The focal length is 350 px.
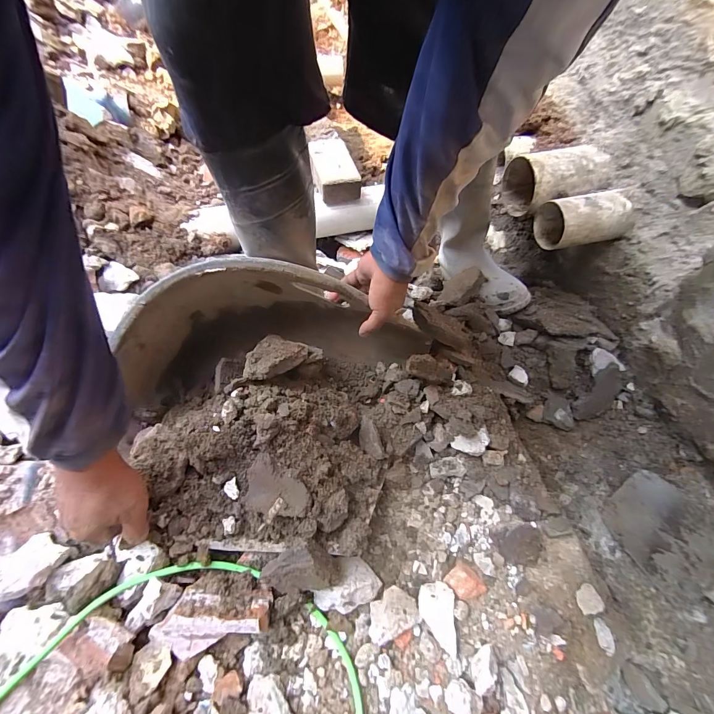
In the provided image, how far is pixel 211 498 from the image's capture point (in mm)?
431

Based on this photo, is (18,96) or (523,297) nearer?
(18,96)

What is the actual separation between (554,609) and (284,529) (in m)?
0.342

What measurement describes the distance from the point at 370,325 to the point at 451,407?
0.179 meters

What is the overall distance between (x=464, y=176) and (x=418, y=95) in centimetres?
8.1

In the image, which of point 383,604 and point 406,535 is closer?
point 383,604

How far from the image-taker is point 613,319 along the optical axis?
71.8 cm

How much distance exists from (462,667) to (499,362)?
0.499 meters

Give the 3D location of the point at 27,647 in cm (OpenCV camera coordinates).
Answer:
(-32.7, 28.8, 35.0)

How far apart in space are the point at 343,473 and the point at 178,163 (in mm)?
1180

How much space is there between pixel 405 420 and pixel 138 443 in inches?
13.90

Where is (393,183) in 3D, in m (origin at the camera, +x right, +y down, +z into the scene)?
(0.040, -0.187, 0.381)

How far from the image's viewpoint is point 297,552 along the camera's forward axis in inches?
15.03

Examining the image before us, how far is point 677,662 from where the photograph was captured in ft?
1.536

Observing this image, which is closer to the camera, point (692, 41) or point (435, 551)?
point (435, 551)

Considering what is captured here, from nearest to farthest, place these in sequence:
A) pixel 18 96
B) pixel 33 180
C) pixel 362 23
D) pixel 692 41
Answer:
pixel 18 96 → pixel 33 180 → pixel 362 23 → pixel 692 41

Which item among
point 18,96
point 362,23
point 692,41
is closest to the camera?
point 18,96

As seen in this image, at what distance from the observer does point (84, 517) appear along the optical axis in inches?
13.25

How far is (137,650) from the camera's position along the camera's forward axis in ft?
1.239

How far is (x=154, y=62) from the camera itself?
133.5cm

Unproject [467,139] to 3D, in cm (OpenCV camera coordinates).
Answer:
(9.5, -18.7, 30.4)

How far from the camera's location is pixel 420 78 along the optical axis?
307mm

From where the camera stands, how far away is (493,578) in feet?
1.470
